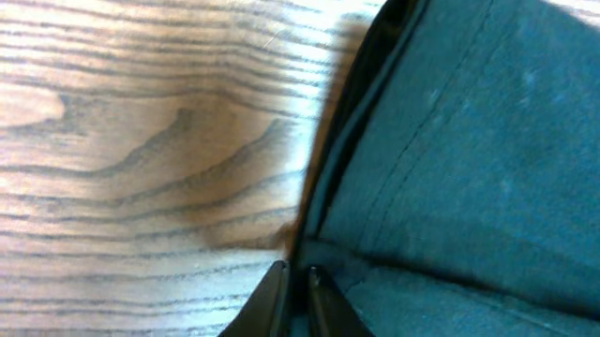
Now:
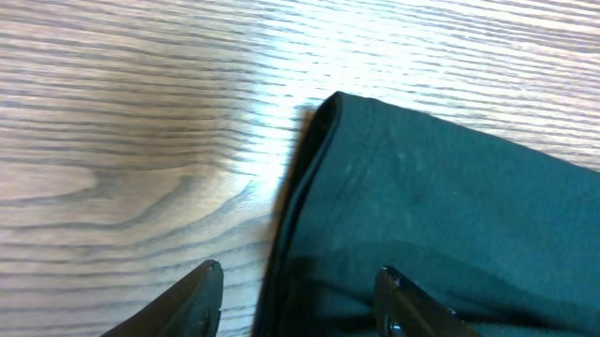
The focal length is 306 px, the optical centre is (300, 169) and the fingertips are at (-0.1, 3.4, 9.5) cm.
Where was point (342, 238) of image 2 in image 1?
[402, 211]
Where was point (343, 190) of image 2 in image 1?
[418, 135]
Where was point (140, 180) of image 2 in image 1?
[122, 110]
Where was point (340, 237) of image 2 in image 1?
[400, 209]
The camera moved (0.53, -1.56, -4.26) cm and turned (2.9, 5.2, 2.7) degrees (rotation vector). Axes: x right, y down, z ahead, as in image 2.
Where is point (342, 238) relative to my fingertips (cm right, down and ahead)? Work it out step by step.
Same point in image 1: (402, 211)
Lens distortion: small
Corrected for the turn = (402, 211) rotated by (-2.9, -5.2, -2.7) degrees = (375, 221)
Disparity in x = 375 - 342 = 33 px
Pixels from centre = 375 - 300 = 75 px
Depth = (focal length × move right - pixels from centre × move ahead) / disparity = (306 × 0.53 - 75 × (-4.26)) / 33 = (162.18 - (-319.5)) / 33 = 481.68 / 33 = 14.6 cm
Right of the camera = (x - centre x) × depth / focal length = (342 - 300) × 14.6 / 306 = 2.0 cm
Down from the camera = (y - centre y) × depth / focal length = (238 - 169) × 14.6 / 306 = 3.3 cm
From the fingertips = (right, down, depth) - fingertips = (2.0, 3.3, 14.6) - (-0.1, 3.4, 9.5) = (2.1, -0.1, 5.1) cm
Would closing now pinch that exact spot? no
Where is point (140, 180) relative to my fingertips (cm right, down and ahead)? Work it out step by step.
Same point in image 1: (122, 110)
Lens distortion: small
Corrected for the turn = (122, 110) rotated by (-2.9, -5.2, -2.7) degrees = (82, 132)
Disparity in x = 82 - 140 = -58 px
Pixels from centre = 82 - 300 = -218 px
Depth = (focal length × move right - pixels from centre × move ahead) / disparity = (306 × 0.53 - (-218) × (-4.26)) / (-58) = (162.18 - 928.68) / (-58) = -766.5 / (-58) = 13.2 cm
Right of the camera = (x - centre x) × depth / focal length = (140 - 300) × 13.2 / 306 = -6.9 cm
Down from the camera = (y - centre y) × depth / focal length = (180 - 169) × 13.2 / 306 = 0.5 cm
From the fingertips = (right, down, depth) - fingertips = (-6.9, 0.5, 13.2) - (-0.1, 3.4, 9.5) = (-6.8, -2.9, 3.7) cm
Would closing now pinch that exact spot? no
